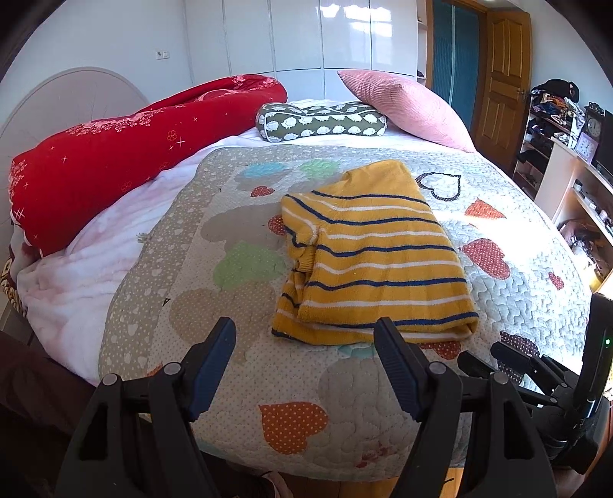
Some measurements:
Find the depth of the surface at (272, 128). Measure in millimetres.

607

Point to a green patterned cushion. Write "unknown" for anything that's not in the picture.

(322, 125)

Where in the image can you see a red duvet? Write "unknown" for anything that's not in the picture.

(127, 153)

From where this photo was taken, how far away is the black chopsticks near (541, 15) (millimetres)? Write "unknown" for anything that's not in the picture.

unknown

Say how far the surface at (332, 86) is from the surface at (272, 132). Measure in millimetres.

1627

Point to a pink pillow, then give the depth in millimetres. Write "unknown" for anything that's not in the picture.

(406, 107), 488 millimeters

